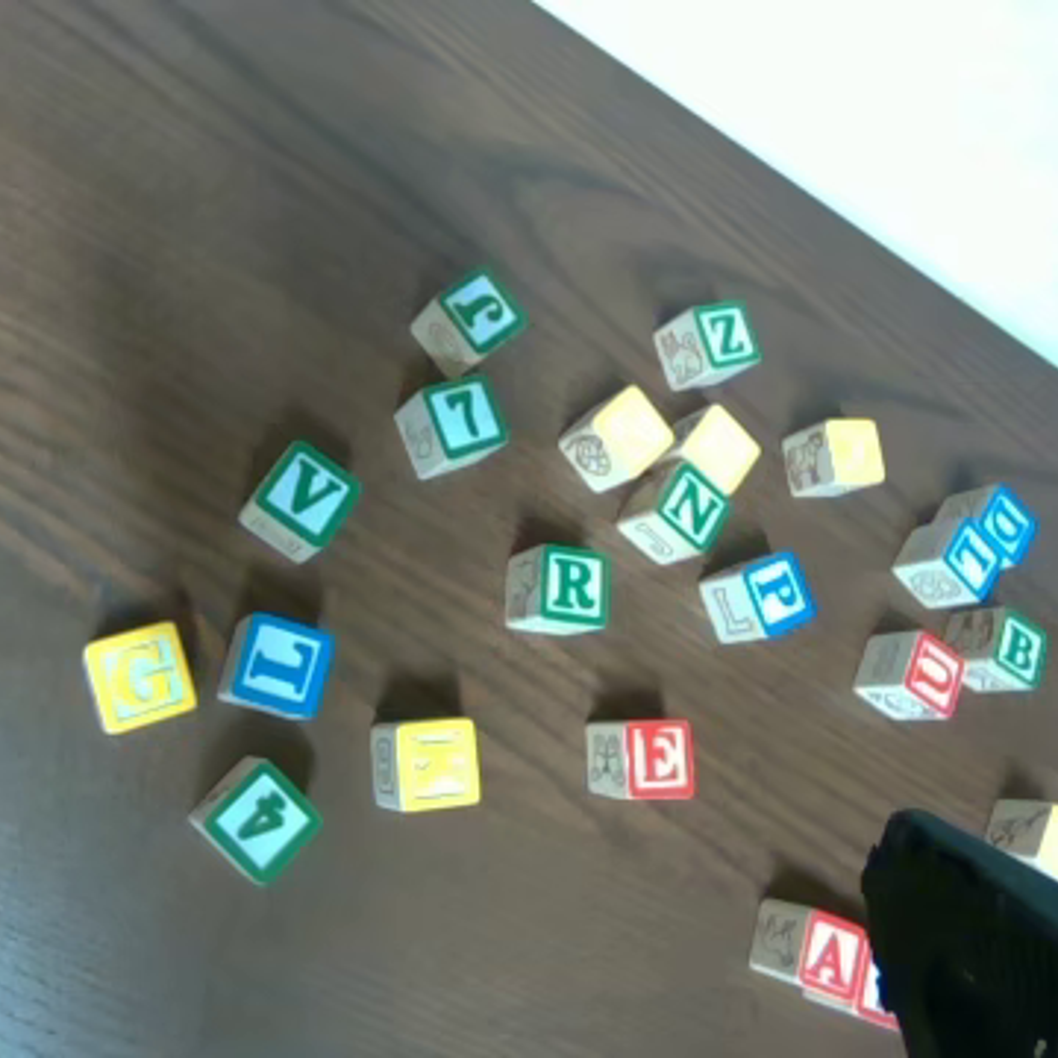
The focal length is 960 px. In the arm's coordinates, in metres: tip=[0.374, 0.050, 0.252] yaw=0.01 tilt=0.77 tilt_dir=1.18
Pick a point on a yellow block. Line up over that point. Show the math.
Yellow block: at (718, 445)
Where the gripper would land: (130, 790)
Error right in the picture ~ 0.228 m
Error up in the picture ~ 0.144 m
Picture right, in the arm's axes = (cos(yaw), sin(yaw)) = (cos(0.01), sin(0.01)) = (1.000, 0.010)
Picture up, in the arm's axes = (-sin(yaw), cos(yaw)) = (-0.010, 1.000)
Move = error right * picture right + error up * picture up = 0.228 * (1.000, 0.010) + 0.144 * (-0.010, 1.000) = (0.227, 0.146) m
Goal = tip + move = (0.374, 0.050) + (0.227, 0.146) = (0.601, 0.196) m
Length of the move = sqrt(0.227**2 + 0.146**2) = 0.270 m
Lined up before the move (within 0.02 m)? 0.270 >= 0.02, so no
